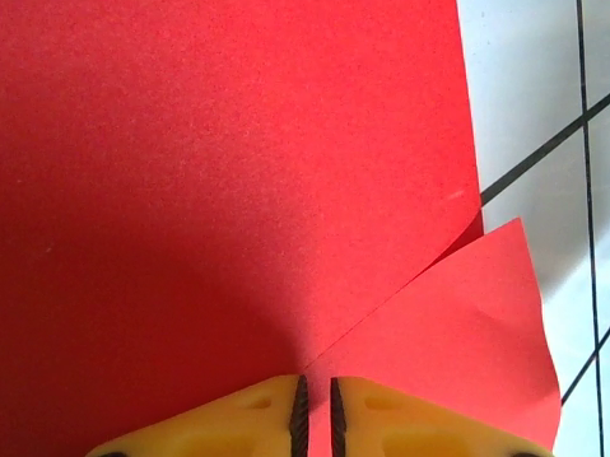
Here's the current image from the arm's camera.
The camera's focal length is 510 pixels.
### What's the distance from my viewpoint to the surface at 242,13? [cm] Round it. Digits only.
8

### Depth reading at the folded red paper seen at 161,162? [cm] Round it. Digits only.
7

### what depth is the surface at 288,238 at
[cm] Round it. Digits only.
9

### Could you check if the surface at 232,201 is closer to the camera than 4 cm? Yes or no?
No

